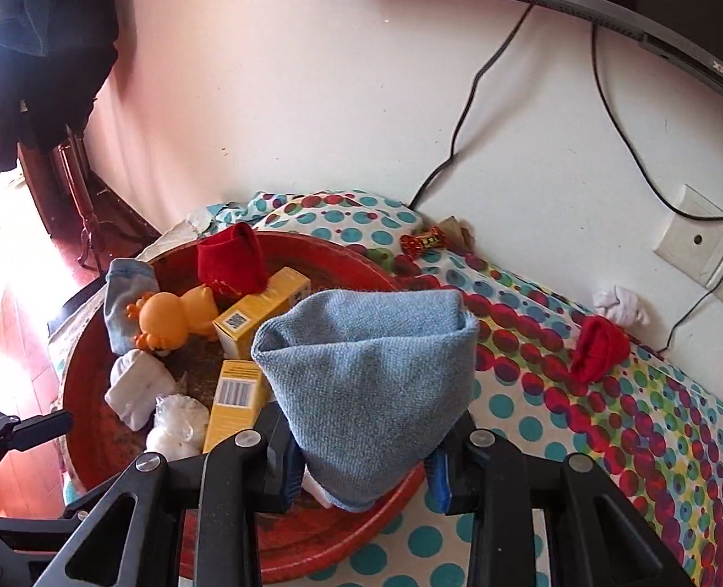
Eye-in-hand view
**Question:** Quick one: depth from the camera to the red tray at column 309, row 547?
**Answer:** The red tray at column 309, row 547 sits about 7.0 in away.

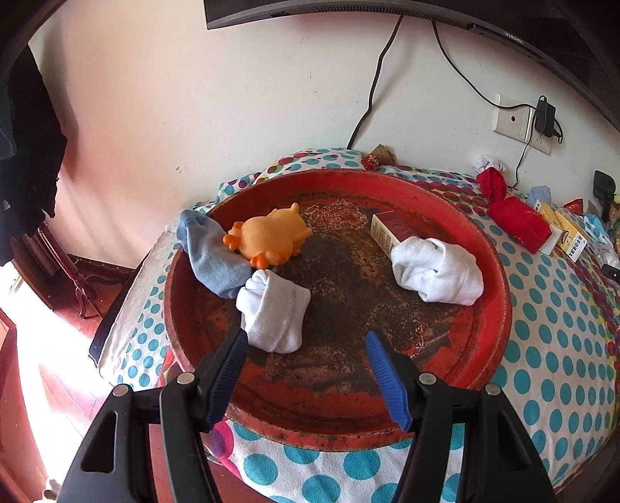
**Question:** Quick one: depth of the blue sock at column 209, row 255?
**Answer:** The blue sock at column 209, row 255 sits about 7.3 in away.

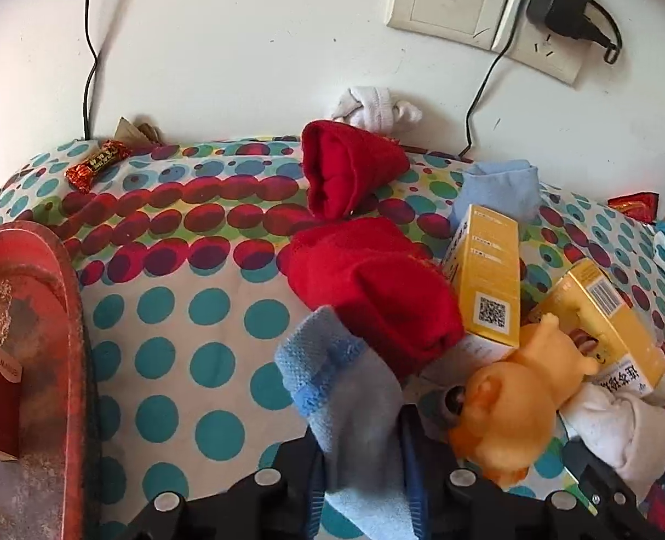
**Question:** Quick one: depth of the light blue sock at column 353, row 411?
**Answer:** The light blue sock at column 353, row 411 sits about 3.9 in away.

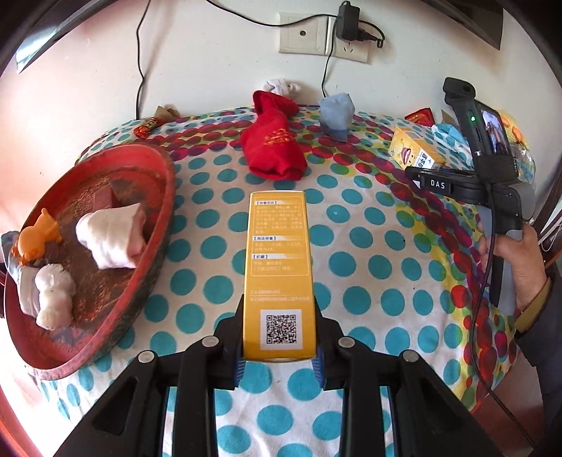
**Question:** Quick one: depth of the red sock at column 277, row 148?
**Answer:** The red sock at column 277, row 148 sits about 7.9 in away.

